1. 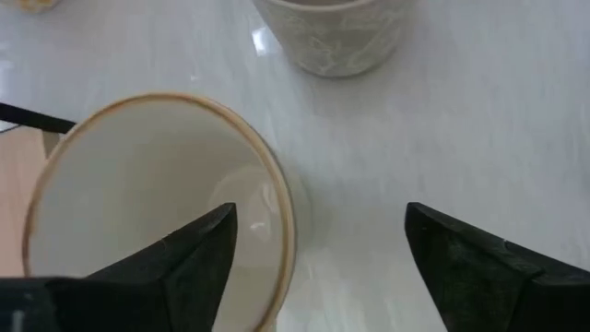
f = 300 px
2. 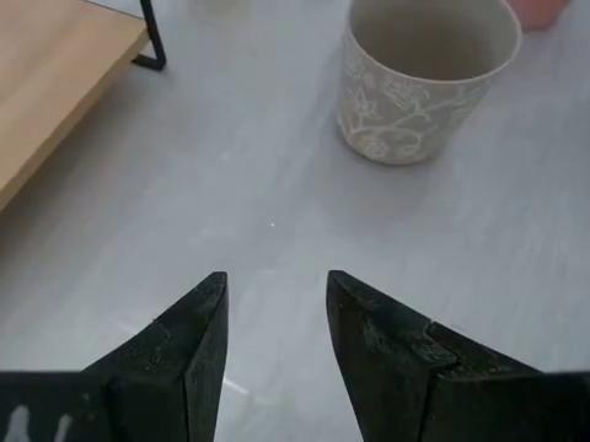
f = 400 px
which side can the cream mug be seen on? right
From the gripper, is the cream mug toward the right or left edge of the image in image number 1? left
